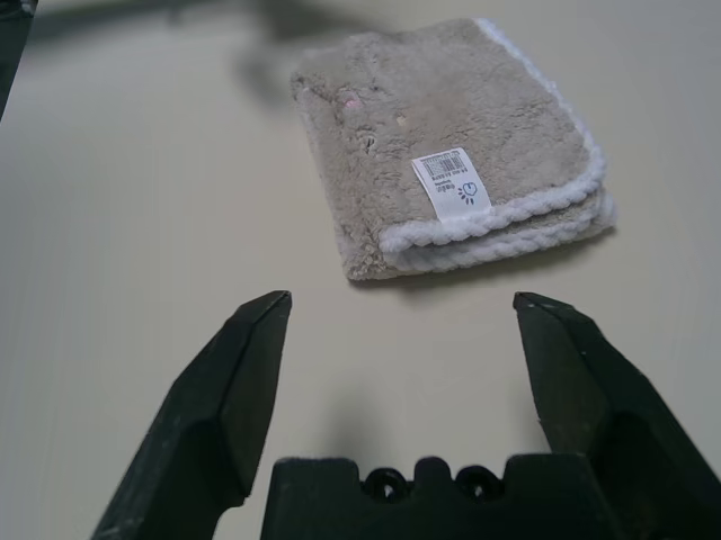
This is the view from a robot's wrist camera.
Between the spot at pixel [554, 432] and the spot at pixel [468, 439], which is nearer the lens?
[A] the spot at pixel [554, 432] [B] the spot at pixel [468, 439]
A
Estimate the true distance between the spot at pixel [376, 122] and the spot at pixel [514, 488].
[A] 357 millimetres [B] 193 millimetres
B
Does the spot at pixel [62, 189] lie farther from the camera than the spot at pixel [28, 352]?
[A] No [B] Yes
B
Can you tell how far the spot at pixel [376, 122] is from the camera?
[A] 223 millimetres [B] 63 millimetres [C] 119 millimetres
A
Quick check: how far is the spot at pixel [468, 439] from the spot at pixel [384, 208]?
[A] 34 millimetres [B] 98 millimetres [C] 20 millimetres [D] 57 millimetres
B
How far does the camera sit from the spot at pixel [514, 488]?
[A] 33 millimetres [B] 63 millimetres
B
how far away is the spot at pixel [28, 352] from the spot at pixel [62, 189]
[A] 91 millimetres [B] 153 millimetres
A
